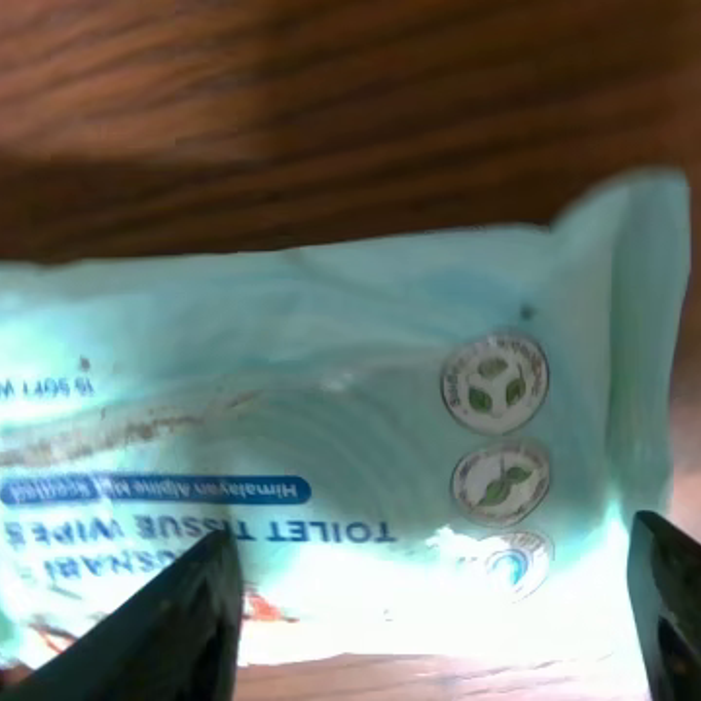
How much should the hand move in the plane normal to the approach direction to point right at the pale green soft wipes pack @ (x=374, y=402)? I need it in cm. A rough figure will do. left 1 cm, up 3 cm
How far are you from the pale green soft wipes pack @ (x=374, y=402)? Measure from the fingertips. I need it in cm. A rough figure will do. approx. 3 cm
